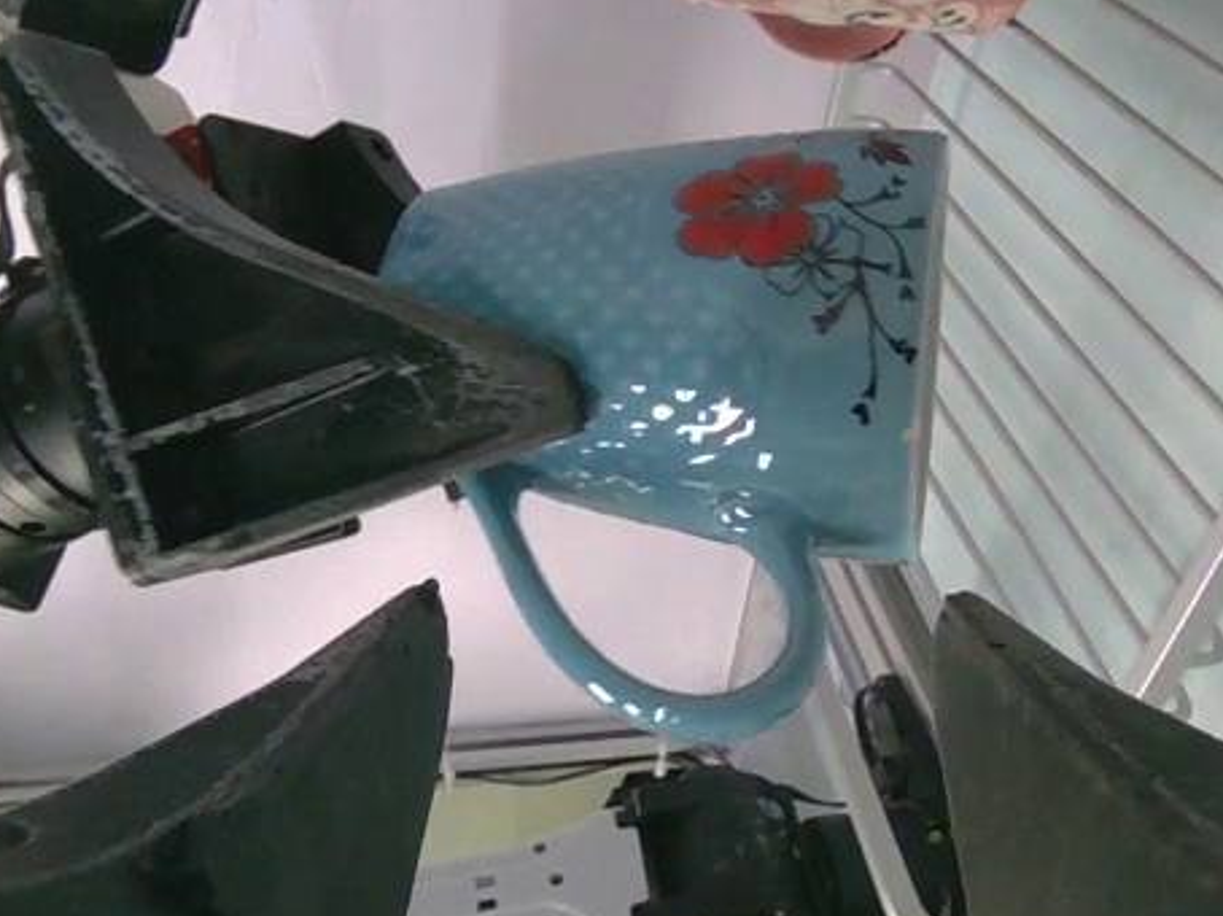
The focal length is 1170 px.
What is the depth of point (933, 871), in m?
0.508
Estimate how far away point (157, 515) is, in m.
0.203
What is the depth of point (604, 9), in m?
0.576
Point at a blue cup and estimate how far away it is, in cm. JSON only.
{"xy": [712, 268], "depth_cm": 19.1}
